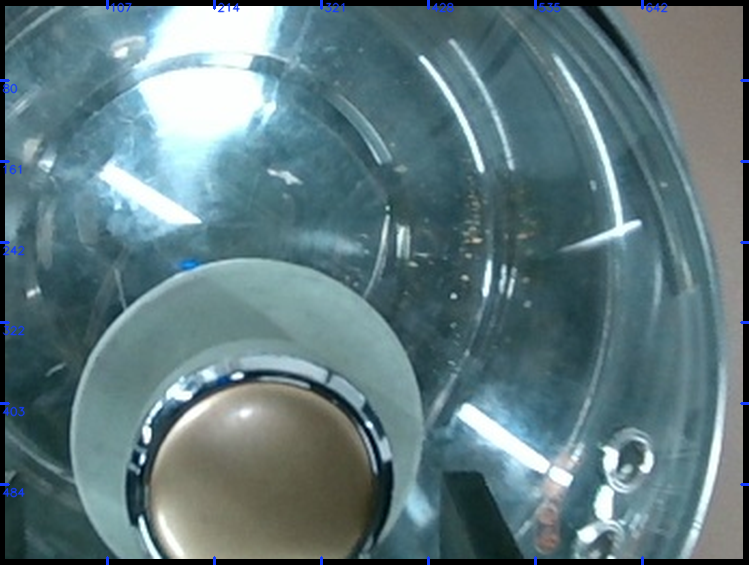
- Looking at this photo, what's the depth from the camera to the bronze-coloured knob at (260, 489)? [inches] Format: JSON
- {"answer_in": 5.3}
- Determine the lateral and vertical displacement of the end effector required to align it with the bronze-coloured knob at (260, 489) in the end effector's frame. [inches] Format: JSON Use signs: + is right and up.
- {"right_in": 0.3, "up_in": 0.6}
